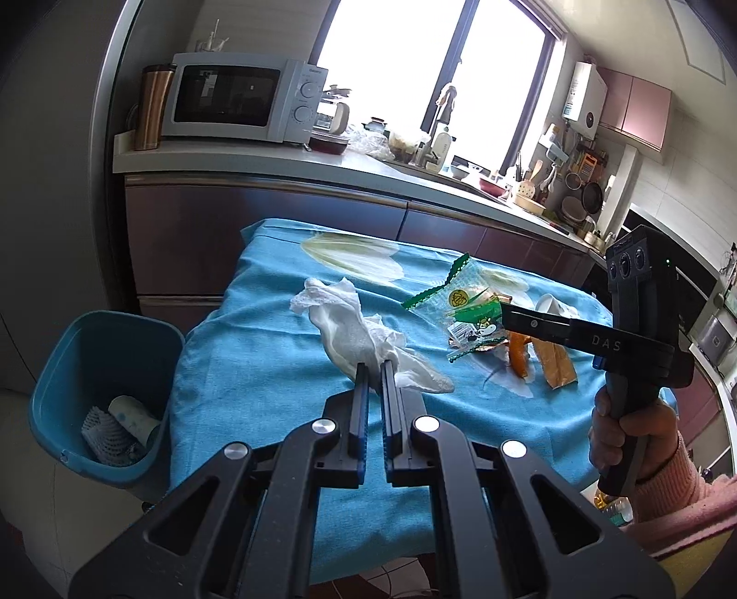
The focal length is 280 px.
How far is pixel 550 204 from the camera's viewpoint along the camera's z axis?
66.42 inches

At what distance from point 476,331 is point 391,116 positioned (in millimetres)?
1308

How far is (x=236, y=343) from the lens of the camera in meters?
0.224

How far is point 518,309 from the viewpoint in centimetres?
18.7

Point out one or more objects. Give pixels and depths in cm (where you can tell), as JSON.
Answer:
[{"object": "microwave", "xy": [244, 96], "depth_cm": 54.2}, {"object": "blue trash bin", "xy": [78, 369]}, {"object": "kitchen counter", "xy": [349, 165], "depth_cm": 65.6}, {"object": "crumpled white tissue", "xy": [354, 331], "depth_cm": 13.0}, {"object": "blue tablecloth", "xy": [257, 349], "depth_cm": 22.5}]

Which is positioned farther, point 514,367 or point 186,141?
point 186,141

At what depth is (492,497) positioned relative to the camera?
0.060 m

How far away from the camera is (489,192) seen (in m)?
1.295

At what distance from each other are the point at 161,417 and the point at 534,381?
0.520 meters

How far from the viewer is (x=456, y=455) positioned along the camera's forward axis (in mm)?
66

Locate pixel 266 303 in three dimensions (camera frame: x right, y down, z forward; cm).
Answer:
(-10.4, 0.6, 26.9)

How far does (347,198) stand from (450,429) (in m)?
0.646

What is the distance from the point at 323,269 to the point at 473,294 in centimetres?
22.5

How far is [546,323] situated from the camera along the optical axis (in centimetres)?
16.7

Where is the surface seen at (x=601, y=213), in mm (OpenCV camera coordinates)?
(1746, -640, 1559)

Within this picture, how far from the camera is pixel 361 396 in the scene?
0.098 meters

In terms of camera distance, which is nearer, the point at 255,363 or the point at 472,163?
the point at 255,363

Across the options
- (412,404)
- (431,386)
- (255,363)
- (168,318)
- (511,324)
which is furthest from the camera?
(168,318)
